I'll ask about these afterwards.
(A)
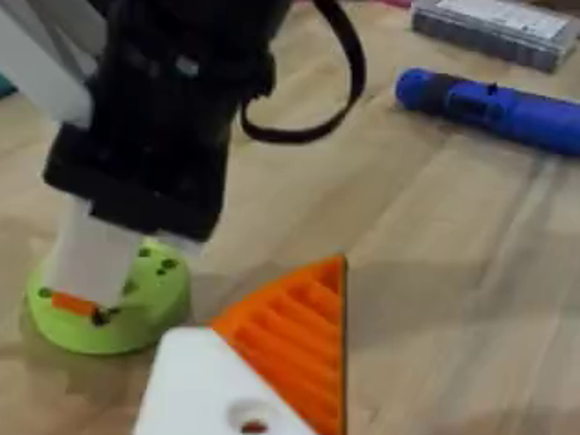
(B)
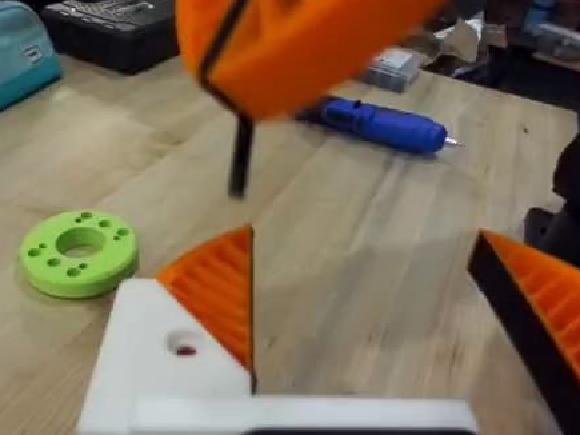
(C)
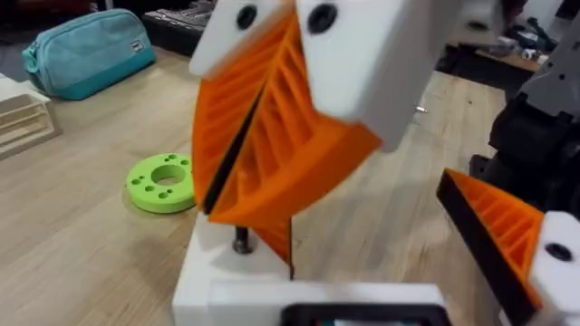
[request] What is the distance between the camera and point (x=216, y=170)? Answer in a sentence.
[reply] I'd estimate 13.6 centimeters.
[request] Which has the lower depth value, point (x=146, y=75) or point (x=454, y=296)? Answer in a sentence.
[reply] Point (x=454, y=296) is closest.
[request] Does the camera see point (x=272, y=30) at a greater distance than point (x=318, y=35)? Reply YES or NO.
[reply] YES
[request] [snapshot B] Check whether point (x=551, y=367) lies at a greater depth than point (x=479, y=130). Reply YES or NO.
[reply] NO
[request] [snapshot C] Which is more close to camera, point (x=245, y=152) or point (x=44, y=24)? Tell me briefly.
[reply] Point (x=245, y=152), it seems.
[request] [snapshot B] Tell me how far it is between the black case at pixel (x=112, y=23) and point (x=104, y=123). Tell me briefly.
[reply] About 19.6 centimeters, straight-line.
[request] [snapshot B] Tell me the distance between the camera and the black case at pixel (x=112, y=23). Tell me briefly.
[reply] Close to 67.7 centimeters.
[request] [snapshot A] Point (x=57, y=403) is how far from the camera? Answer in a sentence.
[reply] It's 34.3 centimeters away.
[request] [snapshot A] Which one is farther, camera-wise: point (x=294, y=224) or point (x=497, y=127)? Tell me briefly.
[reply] Point (x=497, y=127), I'd say.
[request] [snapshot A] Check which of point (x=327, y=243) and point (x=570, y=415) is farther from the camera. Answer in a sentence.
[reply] Point (x=327, y=243) is farther.
